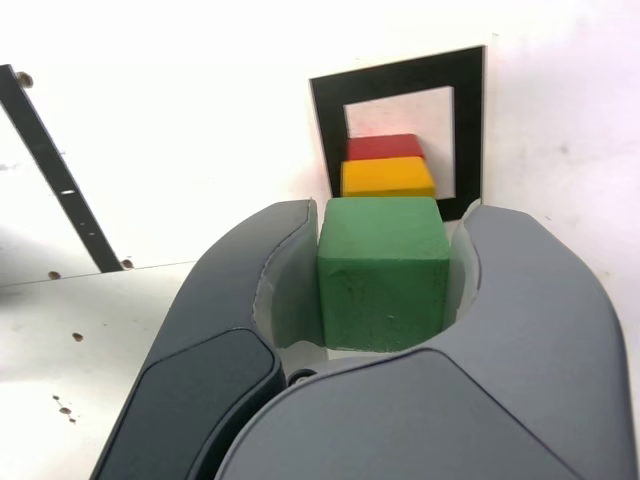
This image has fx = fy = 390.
The picture puts the spot at (x=481, y=109) at a depth of 228mm.
The additional distance from the camera to the spot at (x=76, y=196), beyond the spot at (x=129, y=35), is 54mm.
Relative to the camera, the spot at (x=607, y=265) sits at a depth of 277mm.
The distance of the spot at (x=282, y=138) from the spot at (x=540, y=153) is about 160mm.
The camera's distance to the spot at (x=540, y=153) comes out to 239mm.
Seen from the camera, the spot at (x=419, y=83) lies at a depth of 222mm.
